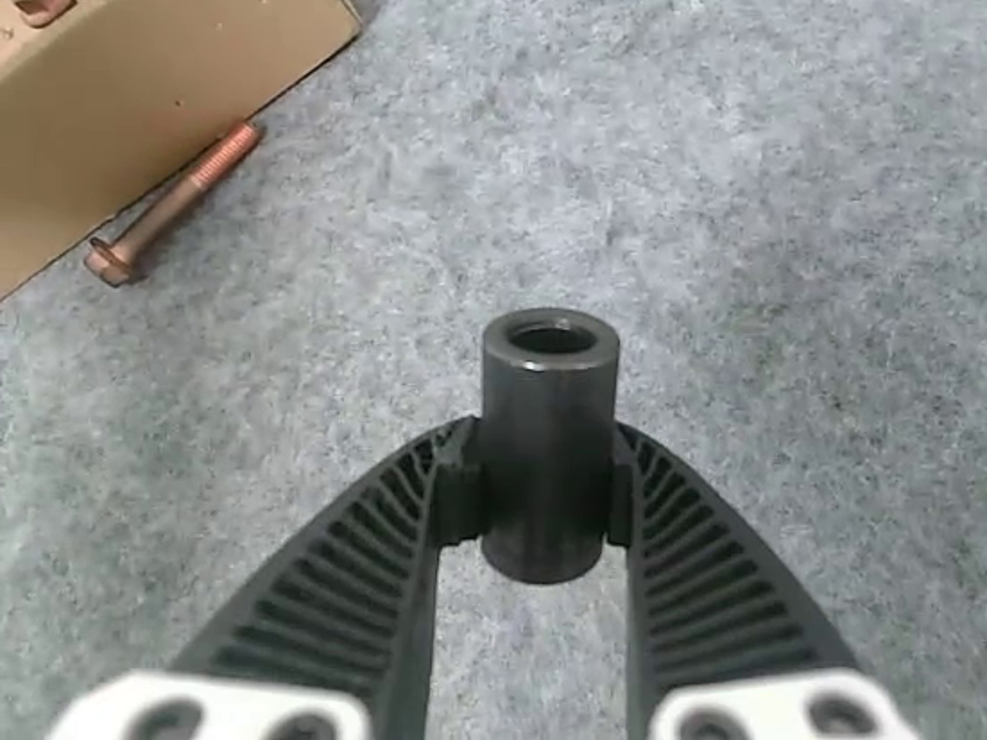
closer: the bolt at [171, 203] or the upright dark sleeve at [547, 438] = The upright dark sleeve
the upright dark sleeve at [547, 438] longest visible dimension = 4.3 cm
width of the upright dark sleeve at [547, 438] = 2.0 cm
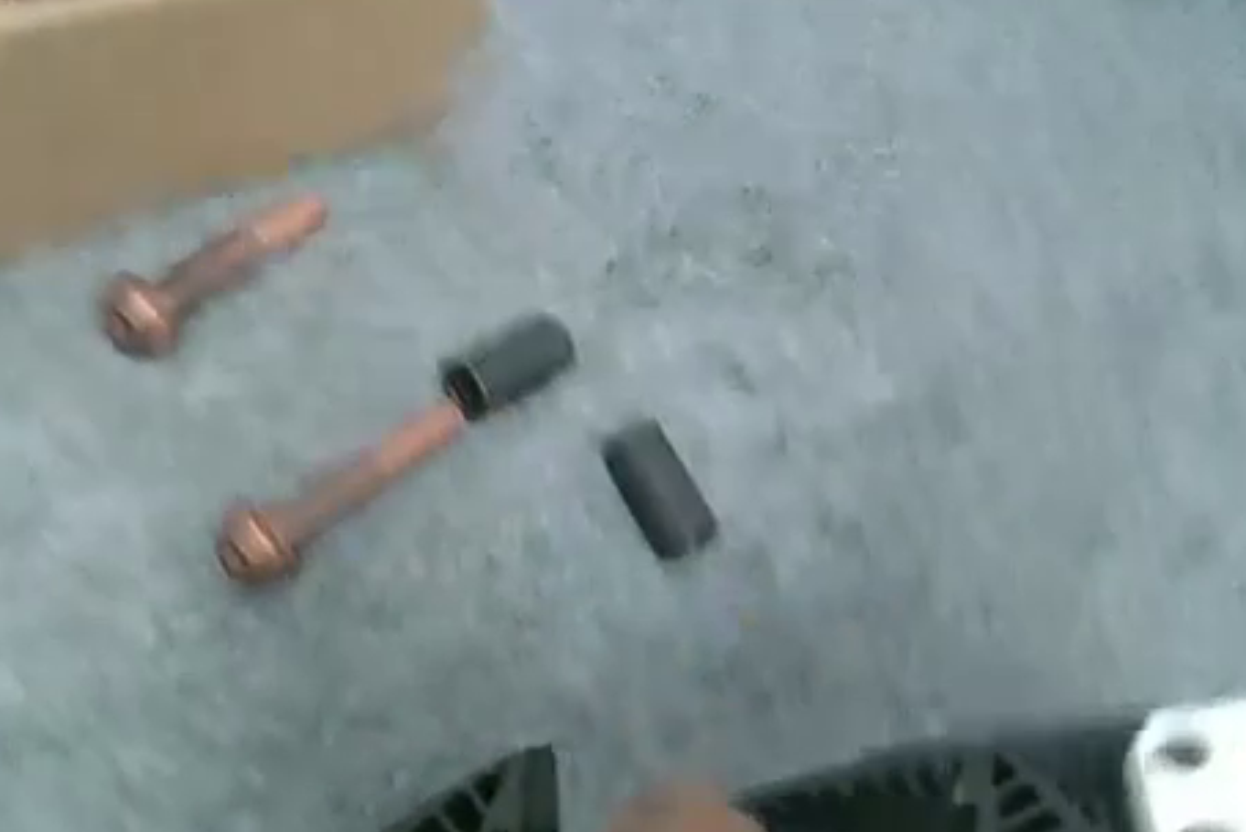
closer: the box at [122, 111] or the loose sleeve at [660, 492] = The box
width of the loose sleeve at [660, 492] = 1.8 cm
